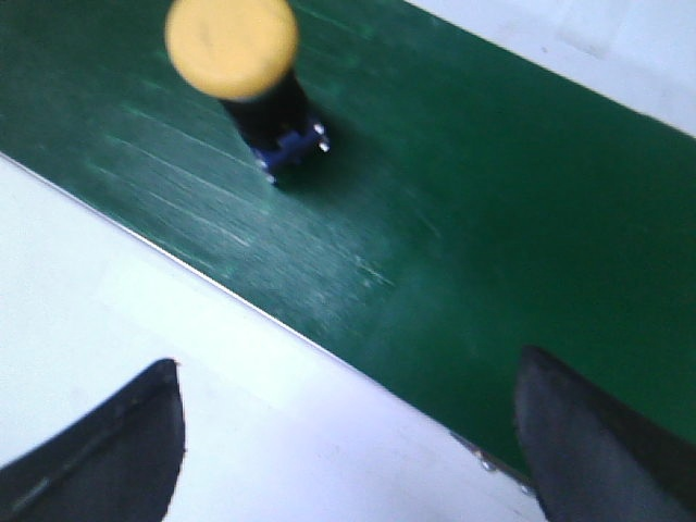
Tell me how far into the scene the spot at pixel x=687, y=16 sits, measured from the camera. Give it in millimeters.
Roughly 301 millimeters
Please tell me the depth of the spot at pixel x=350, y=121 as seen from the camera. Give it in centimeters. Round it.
Roughly 23 centimeters
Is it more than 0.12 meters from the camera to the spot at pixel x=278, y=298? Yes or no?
Yes
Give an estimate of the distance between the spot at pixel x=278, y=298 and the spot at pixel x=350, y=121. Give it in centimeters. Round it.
Roughly 8 centimeters
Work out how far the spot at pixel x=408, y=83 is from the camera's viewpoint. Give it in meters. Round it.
Roughly 0.23 meters
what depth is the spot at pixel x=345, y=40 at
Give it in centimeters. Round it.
Roughly 24 centimeters
